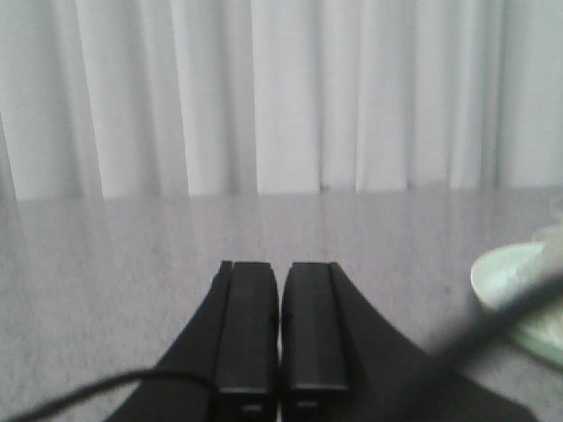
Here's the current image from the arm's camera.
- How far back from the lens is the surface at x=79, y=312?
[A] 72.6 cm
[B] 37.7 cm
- [B]
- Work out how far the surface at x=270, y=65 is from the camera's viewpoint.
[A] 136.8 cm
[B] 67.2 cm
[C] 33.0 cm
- [B]
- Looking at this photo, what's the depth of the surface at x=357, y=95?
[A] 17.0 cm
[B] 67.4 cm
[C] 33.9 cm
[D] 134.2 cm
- [B]
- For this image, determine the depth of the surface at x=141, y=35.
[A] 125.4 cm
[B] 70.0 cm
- [B]
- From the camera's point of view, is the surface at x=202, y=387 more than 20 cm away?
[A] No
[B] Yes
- [A]
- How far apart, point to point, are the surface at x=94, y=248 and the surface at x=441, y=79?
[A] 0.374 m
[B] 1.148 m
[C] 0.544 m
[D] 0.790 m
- [C]
